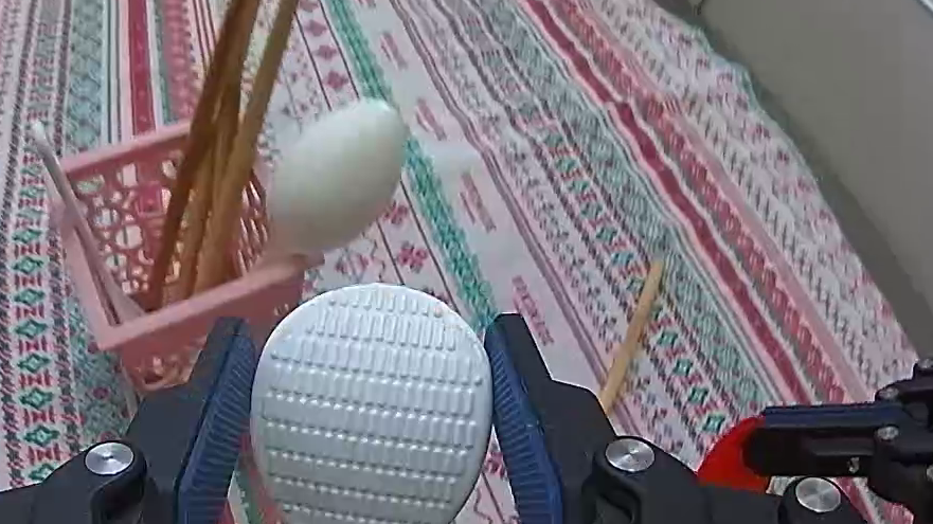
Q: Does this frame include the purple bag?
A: no
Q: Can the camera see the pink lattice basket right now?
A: yes
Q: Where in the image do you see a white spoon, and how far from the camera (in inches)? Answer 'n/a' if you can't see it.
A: (338, 174), 7.6 inches
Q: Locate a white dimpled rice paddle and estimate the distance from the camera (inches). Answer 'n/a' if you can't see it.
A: (366, 438), 4.0 inches
